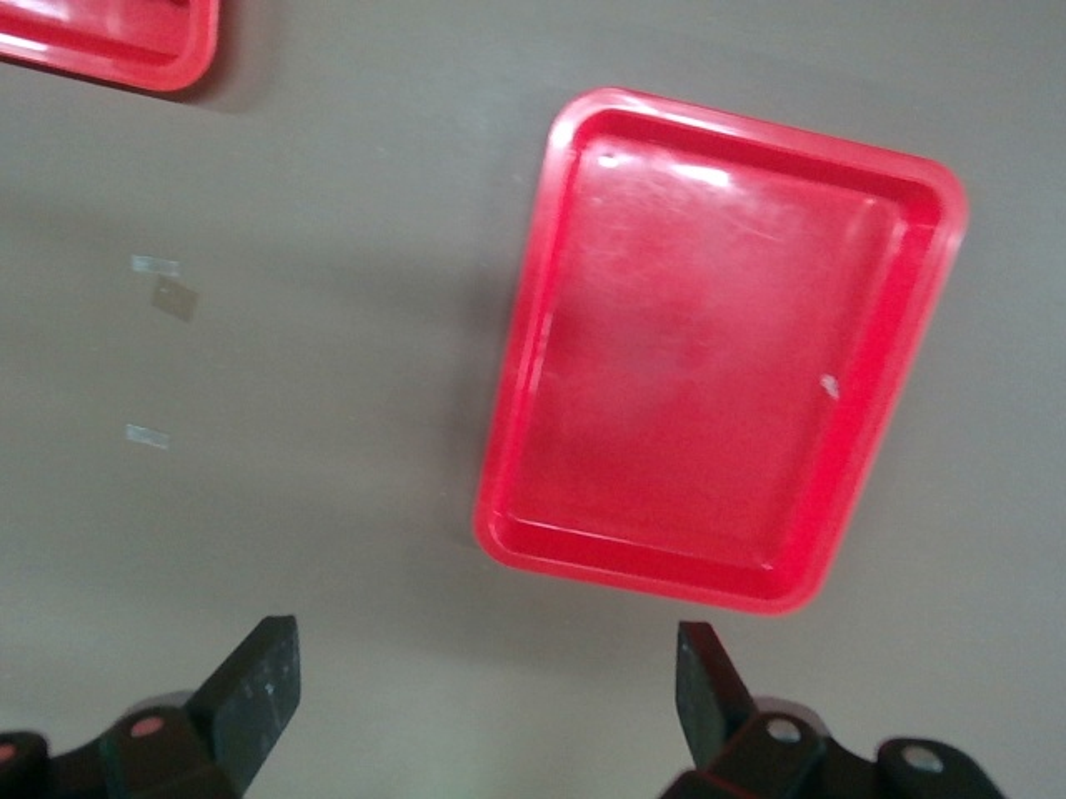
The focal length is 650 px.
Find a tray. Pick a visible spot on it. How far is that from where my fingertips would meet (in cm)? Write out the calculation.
Where the fingertips would meet: at (494, 636), depth: about 16.4 cm
Tray: at (717, 350), depth: about 45.6 cm
Ahead = object depth - fingertip depth = 45.6 - 16.4 = 29.2 cm
Right of the fingertips: about 13.8 cm
Down from the fingertips: about -9.6 cm
Straight-line distance = sqrt(ahead^2 + right^2 + down^2) = sqrt(29.2^2 + 13.8^2 + (-9.6)^2) = 33.7 cm
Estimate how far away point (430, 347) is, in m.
0.462
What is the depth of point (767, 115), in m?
0.411
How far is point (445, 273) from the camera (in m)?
0.446
